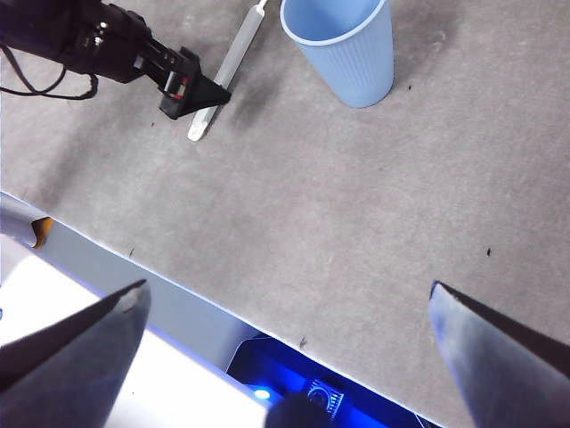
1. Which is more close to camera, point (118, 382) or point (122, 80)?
Point (118, 382)
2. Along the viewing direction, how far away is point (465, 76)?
14 in
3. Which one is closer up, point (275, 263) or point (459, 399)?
Point (459, 399)
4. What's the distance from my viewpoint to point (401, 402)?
12 in
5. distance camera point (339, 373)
13 in
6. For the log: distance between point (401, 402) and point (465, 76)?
11 in
